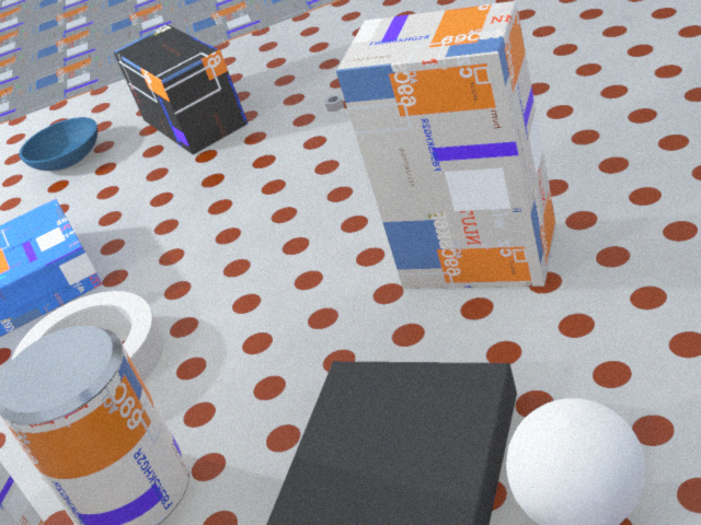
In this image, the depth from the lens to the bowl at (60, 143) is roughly 1009mm.
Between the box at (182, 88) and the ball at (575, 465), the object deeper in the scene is the box.
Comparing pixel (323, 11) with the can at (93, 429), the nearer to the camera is the can at (93, 429).
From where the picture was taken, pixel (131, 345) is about 678mm away.
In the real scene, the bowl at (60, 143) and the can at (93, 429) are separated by 557mm, point to point.
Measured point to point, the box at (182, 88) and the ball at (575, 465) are 567mm apart.
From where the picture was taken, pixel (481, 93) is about 567mm away.
